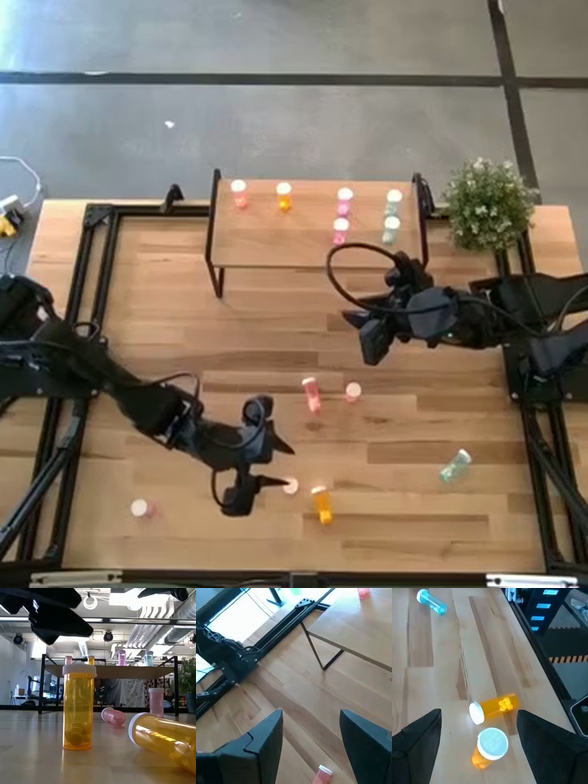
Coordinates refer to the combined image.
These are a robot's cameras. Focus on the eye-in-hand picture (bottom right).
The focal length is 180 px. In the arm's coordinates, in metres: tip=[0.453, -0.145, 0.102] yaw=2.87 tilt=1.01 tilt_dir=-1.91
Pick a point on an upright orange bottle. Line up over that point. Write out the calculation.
Upright orange bottle: at (492, 746)
Spot straight below the gripper: (465, 765)
Offset right in the image ≈ 0.017 m
Offset up in the image ≈ 0.001 m
Image right, in the arm's axes = (cos(yaw), sin(yaw)) = (cos(2.87), sin(2.87)) = (-0.963, 0.268)
Image up, in the arm's axes = (-sin(yaw), cos(yaw)) = (-0.268, -0.963)
Move = offset right * image right + offset up * image up = 0.017 * (-0.963, 0.268) + 0.001 * (-0.268, -0.963) = (-0.017, 0.004) m
Target = tip + move = (0.453, -0.145) + (-0.017, 0.004) = (0.436, -0.141) m
Length of the move = sqrt((-0.017)^2 + 0.004^2) = 0.017 m
Lined up already (within 0.02 m)? 0.017 < 0.02, so yes
